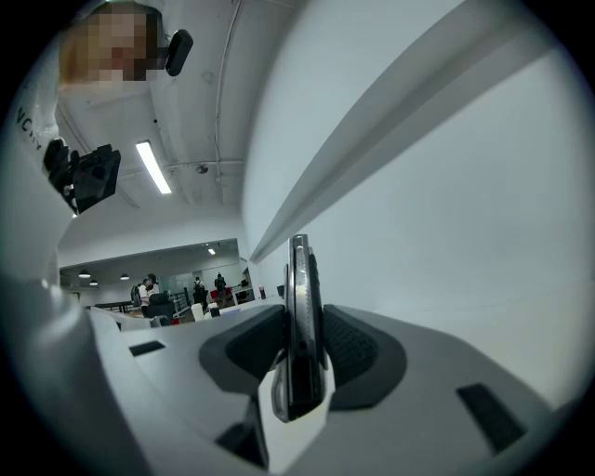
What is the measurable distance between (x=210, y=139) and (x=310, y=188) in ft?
7.625

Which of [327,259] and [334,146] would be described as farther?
[327,259]

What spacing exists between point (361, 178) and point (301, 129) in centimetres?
39.1

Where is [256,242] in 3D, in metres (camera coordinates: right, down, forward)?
(-0.667, 0.098, 2.062)

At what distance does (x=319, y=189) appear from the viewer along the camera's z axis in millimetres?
811

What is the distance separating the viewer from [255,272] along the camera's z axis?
3.338m

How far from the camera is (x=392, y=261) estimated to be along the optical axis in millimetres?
485

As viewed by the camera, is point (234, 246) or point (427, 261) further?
point (234, 246)

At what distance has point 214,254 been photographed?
4986 mm

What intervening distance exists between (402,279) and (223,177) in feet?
10.624

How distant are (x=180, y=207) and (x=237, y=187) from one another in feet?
5.716

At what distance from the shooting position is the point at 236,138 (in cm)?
186.8

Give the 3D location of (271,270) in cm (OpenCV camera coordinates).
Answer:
(-42.8, 52.1, 206.4)

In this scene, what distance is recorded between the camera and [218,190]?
3.161 meters

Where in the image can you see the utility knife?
[297,336]

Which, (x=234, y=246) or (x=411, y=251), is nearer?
(x=411, y=251)

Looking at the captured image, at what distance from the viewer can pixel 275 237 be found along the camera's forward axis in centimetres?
166.9

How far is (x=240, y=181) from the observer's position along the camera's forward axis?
2.920 metres
